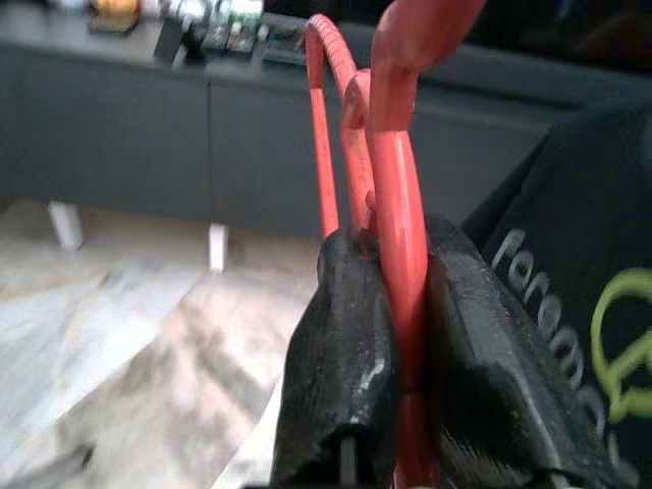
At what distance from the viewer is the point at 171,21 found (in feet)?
2.899

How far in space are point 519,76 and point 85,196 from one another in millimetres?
941

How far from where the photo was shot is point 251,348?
0.964 meters

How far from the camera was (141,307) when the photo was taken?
3.303ft

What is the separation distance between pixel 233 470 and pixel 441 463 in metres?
0.816

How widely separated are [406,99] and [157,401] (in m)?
0.914

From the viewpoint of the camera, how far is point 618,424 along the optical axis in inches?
9.39

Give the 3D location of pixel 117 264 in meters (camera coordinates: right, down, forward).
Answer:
(-0.575, 0.076, 1.106)

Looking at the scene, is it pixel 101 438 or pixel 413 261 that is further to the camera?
pixel 101 438

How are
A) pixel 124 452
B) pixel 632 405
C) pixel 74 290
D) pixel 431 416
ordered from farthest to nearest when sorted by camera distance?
pixel 74 290, pixel 124 452, pixel 632 405, pixel 431 416

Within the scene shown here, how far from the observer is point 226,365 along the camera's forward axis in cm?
92.0

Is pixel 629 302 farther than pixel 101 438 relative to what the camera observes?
No

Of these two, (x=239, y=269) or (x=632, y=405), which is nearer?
(x=632, y=405)

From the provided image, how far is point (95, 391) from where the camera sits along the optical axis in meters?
0.822

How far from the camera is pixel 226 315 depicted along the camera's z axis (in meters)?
1.031

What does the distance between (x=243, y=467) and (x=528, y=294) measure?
661mm

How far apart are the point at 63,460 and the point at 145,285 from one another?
0.440 metres

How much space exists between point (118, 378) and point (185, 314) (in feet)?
0.694

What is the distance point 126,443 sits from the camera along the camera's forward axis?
0.755 metres

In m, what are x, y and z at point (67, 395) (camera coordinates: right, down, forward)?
(-0.522, 0.318, 0.807)

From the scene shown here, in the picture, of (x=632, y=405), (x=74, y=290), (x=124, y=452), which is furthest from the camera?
(x=74, y=290)

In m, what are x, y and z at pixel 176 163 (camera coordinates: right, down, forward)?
(-0.308, -0.148, 0.825)

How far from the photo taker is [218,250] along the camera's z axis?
1079 mm
